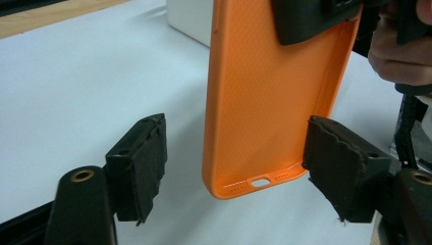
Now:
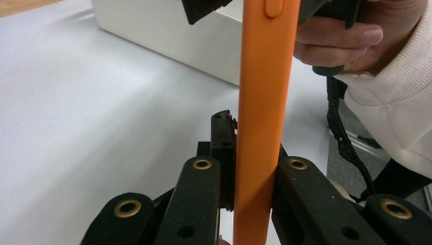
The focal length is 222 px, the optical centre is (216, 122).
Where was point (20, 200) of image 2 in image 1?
hidden
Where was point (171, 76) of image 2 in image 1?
hidden
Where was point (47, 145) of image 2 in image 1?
[119, 129]
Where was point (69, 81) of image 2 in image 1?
[141, 73]
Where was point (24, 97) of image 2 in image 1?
[105, 84]
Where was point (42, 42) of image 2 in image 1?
[122, 35]
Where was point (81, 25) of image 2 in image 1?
[154, 21]
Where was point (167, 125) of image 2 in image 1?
hidden
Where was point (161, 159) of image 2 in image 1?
hidden
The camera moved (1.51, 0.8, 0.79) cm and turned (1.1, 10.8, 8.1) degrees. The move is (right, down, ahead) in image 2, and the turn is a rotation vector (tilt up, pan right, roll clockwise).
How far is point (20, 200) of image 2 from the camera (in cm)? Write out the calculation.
Match in image 1: hidden, so can't triangulate
Depth by eye ≈ 17.6 cm
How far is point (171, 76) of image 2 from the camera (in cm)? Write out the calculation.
Match in image 1: hidden, so can't triangulate
Depth by eye ≈ 31.9 cm
